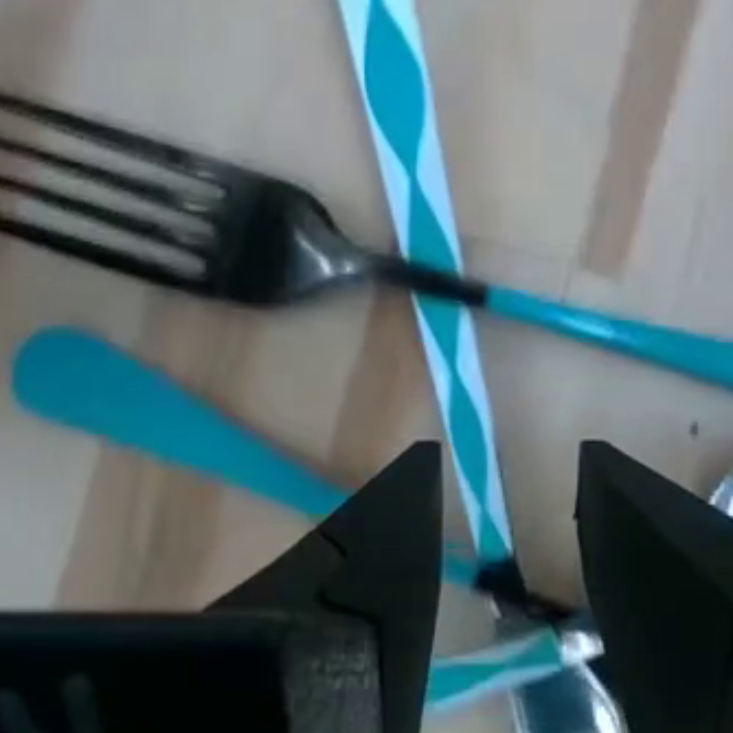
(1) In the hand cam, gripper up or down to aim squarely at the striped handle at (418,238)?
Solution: up
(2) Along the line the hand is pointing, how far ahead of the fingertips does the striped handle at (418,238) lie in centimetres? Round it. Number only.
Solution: 4
